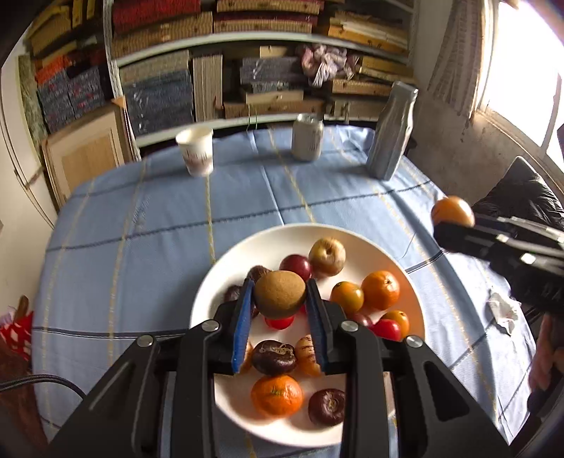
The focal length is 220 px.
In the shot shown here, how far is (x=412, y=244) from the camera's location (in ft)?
1.020

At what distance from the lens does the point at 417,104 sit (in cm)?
116.1

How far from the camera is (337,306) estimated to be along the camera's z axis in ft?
0.306

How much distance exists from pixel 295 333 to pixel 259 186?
0.855 ft

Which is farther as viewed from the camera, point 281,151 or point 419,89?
point 419,89

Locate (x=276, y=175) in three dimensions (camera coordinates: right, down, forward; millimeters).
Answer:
(-4, -108, 407)

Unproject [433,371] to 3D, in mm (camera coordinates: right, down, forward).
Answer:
(52, 46, 47)

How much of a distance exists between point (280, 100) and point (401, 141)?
98.2cm

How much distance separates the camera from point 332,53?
0.920m

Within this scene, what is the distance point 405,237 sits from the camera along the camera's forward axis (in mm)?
319

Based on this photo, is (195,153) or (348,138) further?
(348,138)

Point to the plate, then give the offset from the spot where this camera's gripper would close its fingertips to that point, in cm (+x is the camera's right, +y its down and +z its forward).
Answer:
(219, 282), offset (-6.5, 1.9, 9.6)

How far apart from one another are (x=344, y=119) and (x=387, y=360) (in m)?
1.437

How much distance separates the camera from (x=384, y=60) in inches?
37.01

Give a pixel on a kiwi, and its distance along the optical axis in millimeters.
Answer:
(280, 294), 106 millimeters

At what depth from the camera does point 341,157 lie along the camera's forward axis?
470 mm

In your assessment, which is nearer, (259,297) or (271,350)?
(259,297)

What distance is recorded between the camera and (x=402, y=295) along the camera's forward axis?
0.228m

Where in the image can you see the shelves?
(225, 35)

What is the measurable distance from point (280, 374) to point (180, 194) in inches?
13.36
